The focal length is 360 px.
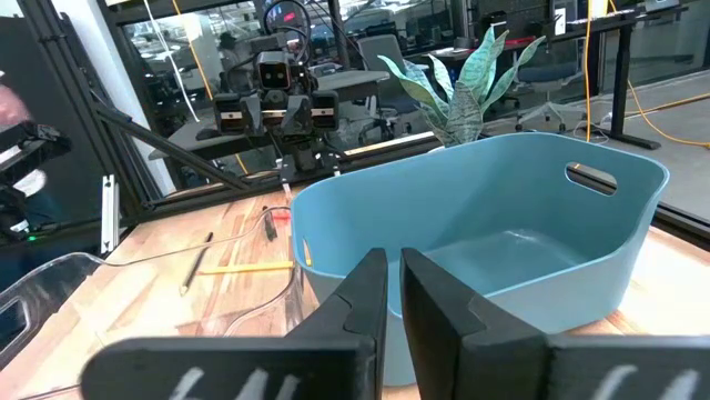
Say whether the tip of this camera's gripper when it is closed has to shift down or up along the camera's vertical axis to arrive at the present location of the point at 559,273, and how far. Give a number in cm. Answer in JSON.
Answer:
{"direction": "down", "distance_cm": 3.1}

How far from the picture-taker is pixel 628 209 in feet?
0.96

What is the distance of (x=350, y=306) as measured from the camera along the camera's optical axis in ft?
0.22

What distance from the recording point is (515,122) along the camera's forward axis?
271.7cm

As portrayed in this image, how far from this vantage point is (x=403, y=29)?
2.58 meters

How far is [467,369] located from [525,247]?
0.39 meters

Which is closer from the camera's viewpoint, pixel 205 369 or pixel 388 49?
pixel 205 369

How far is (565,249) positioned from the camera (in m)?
0.37

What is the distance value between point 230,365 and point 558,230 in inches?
16.27

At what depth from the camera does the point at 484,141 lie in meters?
0.40

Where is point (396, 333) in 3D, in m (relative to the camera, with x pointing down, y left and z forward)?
(0.087, -0.023, 0.237)

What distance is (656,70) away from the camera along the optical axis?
3.31m

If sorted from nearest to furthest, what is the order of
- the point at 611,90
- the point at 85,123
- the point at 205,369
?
the point at 205,369 → the point at 85,123 → the point at 611,90

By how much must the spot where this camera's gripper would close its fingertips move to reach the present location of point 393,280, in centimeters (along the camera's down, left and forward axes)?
(6.8, -2.4, 28.5)

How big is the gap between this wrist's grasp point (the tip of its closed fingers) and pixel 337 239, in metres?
0.28

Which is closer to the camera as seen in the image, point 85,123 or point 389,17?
point 85,123

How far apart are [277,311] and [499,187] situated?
28.3 centimetres

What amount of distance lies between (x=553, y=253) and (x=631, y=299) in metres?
0.08

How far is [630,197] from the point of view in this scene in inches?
11.40

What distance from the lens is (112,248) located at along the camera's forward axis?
635mm

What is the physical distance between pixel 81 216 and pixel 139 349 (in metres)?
0.90

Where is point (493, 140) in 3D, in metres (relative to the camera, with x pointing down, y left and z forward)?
(-0.067, -0.145, 0.398)

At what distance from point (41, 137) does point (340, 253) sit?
599 mm

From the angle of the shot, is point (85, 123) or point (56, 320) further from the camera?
point (85, 123)

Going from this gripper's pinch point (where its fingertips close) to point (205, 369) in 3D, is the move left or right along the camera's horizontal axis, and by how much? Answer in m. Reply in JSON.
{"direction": "left", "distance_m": 0.026}

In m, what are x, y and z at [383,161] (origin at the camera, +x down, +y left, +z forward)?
(-0.084, -0.045, 0.763)

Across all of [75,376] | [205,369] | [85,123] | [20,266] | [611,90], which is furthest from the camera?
[611,90]
